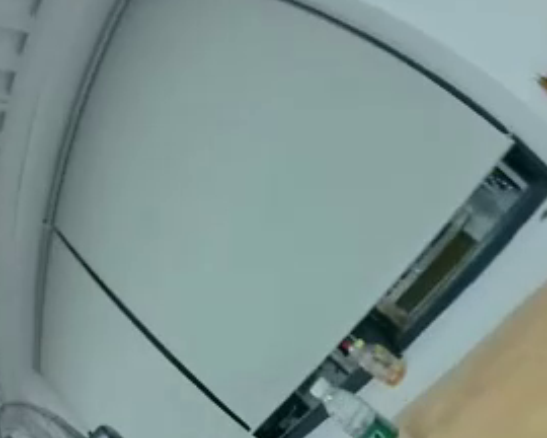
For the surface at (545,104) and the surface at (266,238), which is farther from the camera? The surface at (266,238) is further away.
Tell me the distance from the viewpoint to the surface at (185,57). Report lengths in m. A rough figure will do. 1.4 metres or so.
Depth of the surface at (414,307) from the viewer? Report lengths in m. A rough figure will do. 1.3 metres, roughly.
